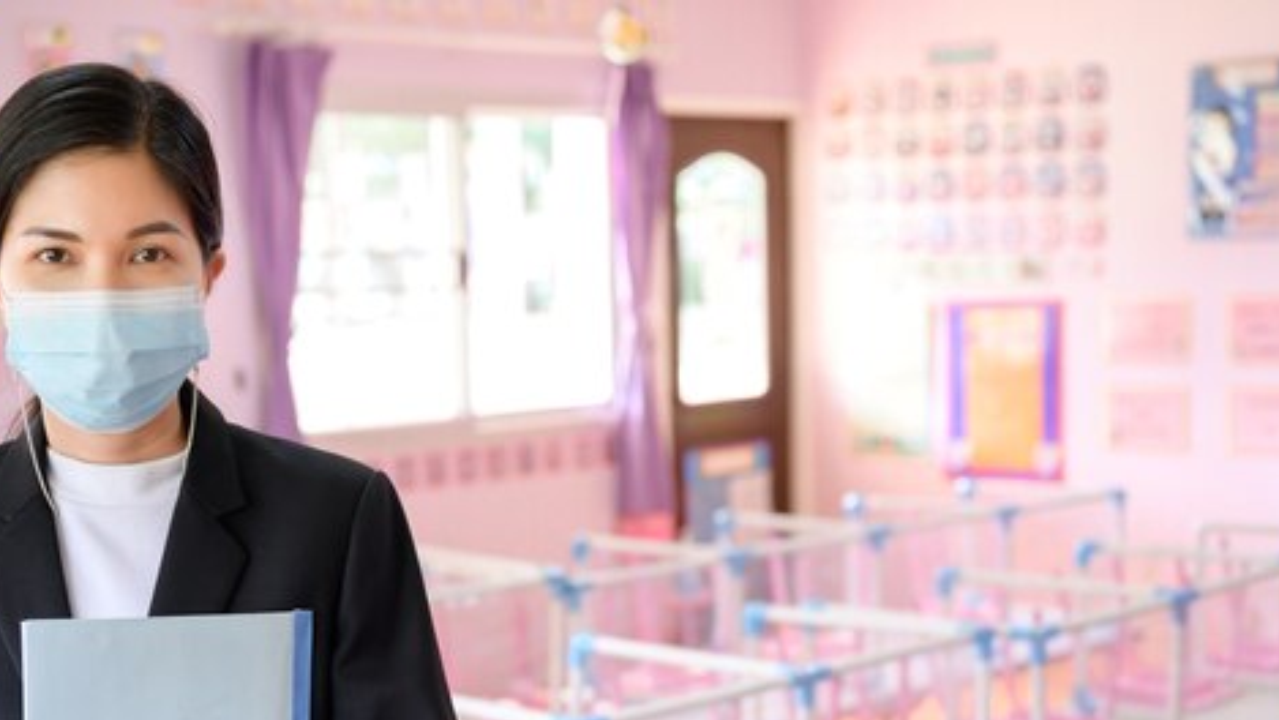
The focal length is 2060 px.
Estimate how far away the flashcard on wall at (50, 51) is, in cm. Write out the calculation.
Endpoints: (42, 23), (42, 72)
True size ~ 14.1 cm
Apparent size = 72 - 23 = 49 px
Distance from the camera = focal length * true size / apparent size = 2060 * 14.1 / 49 = 592.8 cm
